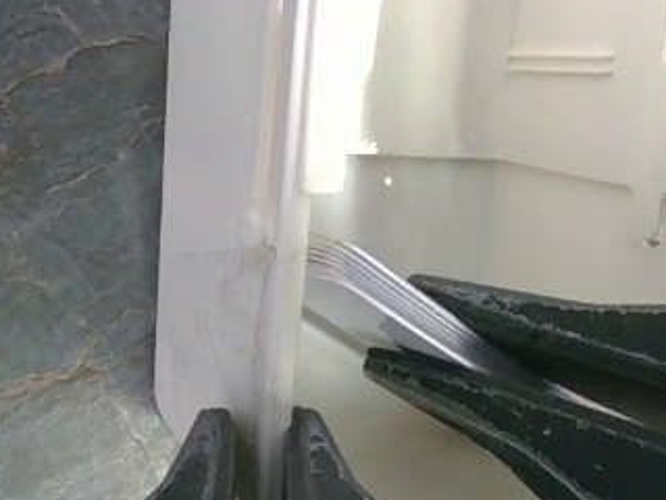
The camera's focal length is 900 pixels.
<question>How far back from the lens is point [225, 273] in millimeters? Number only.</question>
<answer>147</answer>
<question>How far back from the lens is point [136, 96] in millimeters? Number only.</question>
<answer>171</answer>
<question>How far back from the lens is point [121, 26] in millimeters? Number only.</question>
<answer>167</answer>
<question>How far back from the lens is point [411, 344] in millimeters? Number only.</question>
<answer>148</answer>
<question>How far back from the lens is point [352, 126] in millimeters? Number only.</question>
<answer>197</answer>
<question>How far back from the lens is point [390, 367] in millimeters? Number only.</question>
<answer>152</answer>
